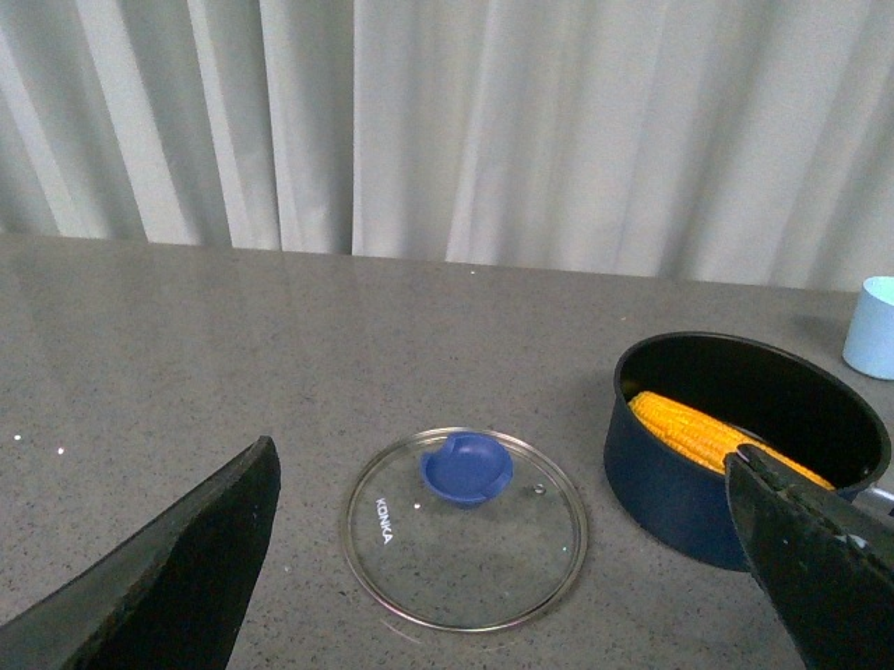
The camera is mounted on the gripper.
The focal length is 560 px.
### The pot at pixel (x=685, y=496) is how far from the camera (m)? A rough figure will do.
The depth is 0.34m.

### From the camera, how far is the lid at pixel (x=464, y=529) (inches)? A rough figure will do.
I'd estimate 15in.

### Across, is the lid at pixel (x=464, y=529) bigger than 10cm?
Yes

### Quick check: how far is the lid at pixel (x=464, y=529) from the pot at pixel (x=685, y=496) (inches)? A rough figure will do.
~6in

